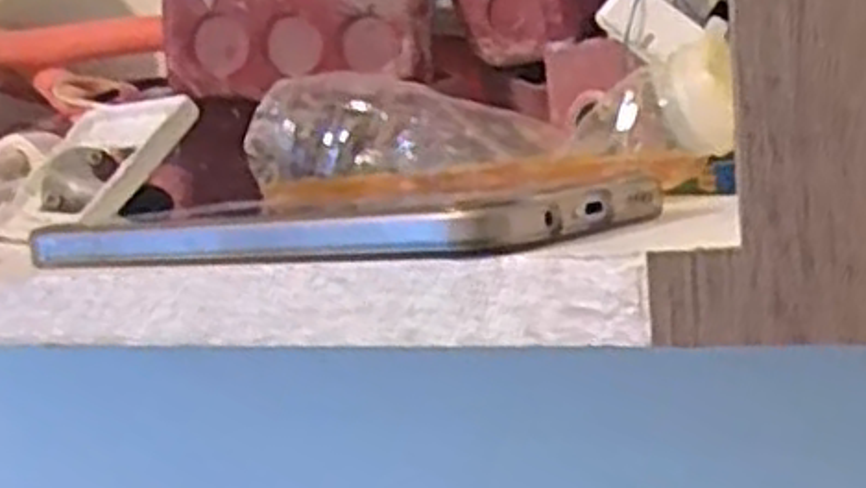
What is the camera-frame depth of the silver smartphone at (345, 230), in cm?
30.5
